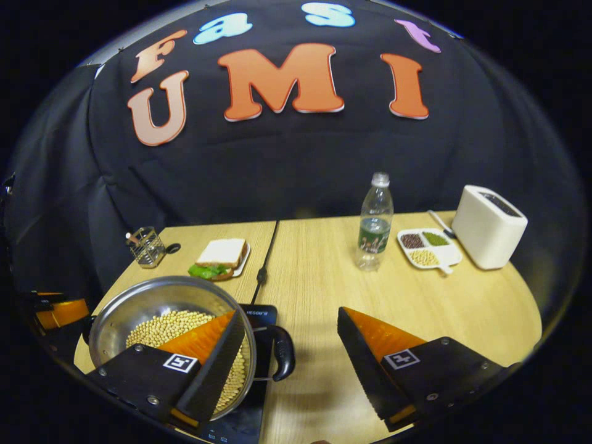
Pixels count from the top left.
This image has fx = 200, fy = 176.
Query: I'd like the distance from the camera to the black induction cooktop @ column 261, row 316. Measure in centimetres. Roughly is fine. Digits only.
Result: 28
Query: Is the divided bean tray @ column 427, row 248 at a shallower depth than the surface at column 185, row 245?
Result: Yep.
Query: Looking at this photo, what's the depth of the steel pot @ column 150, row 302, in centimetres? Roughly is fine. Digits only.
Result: 25
